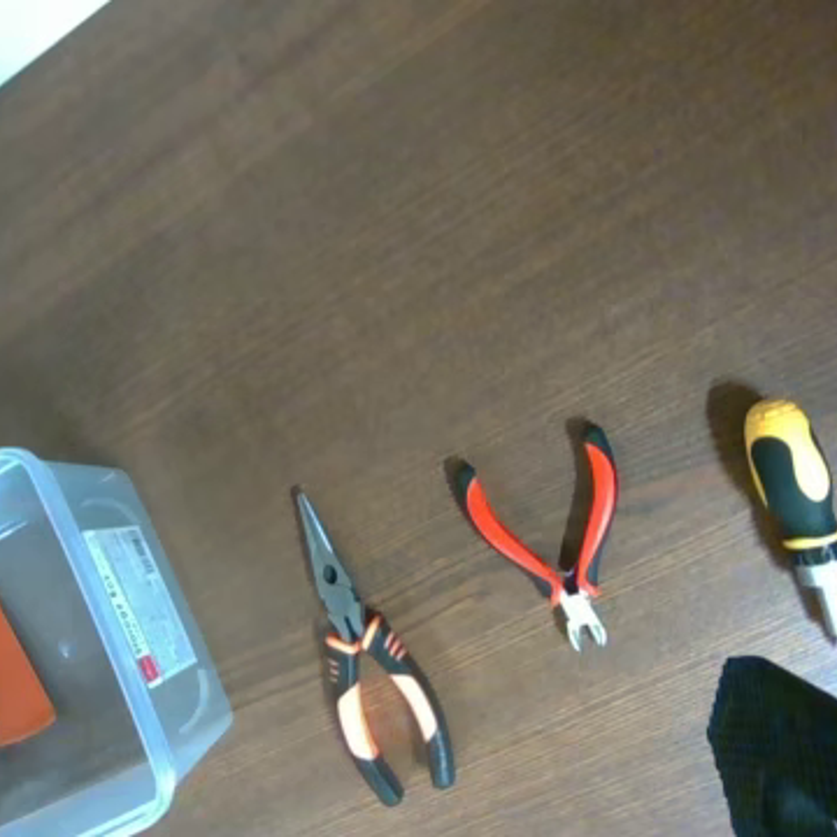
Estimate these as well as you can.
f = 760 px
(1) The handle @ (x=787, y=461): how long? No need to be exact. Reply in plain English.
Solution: Estimated 3 in.
